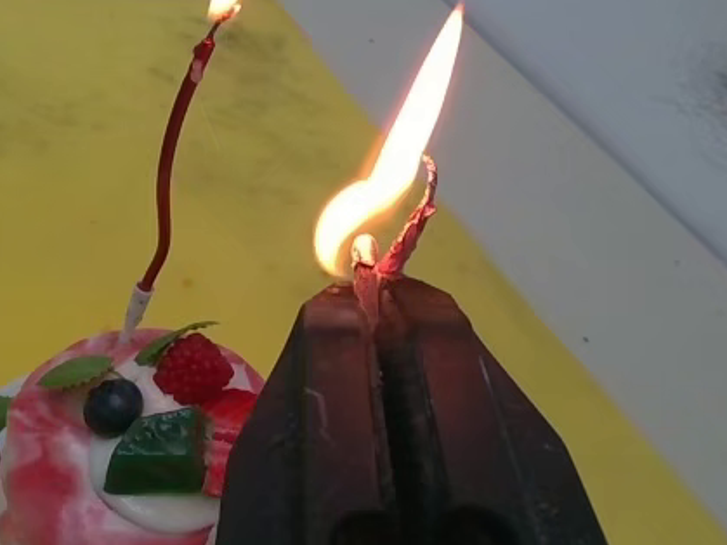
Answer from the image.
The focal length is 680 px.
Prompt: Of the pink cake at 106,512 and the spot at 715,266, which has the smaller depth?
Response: pink cake at 106,512

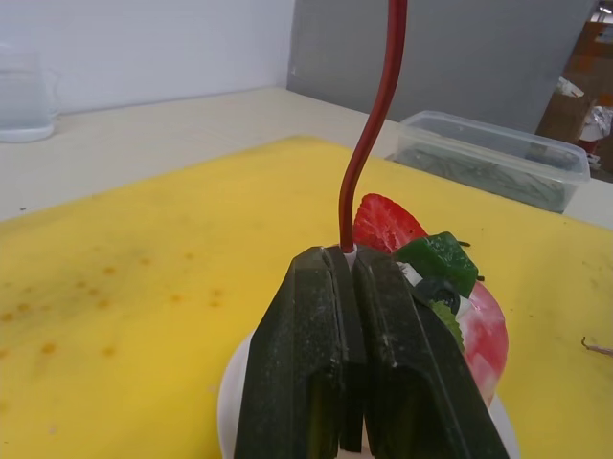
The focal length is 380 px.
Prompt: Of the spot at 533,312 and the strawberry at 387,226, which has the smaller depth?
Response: strawberry at 387,226

